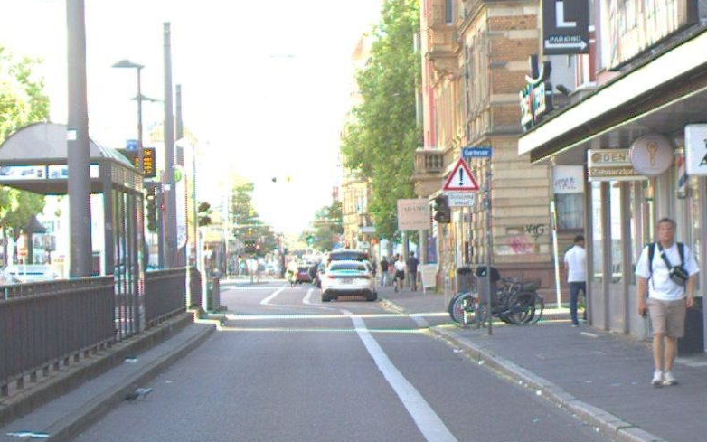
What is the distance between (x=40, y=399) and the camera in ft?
85.0

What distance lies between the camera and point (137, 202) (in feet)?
139

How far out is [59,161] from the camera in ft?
139

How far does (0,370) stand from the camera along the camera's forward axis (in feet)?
79.9

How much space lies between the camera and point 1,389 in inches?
981

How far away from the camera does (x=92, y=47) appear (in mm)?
39963
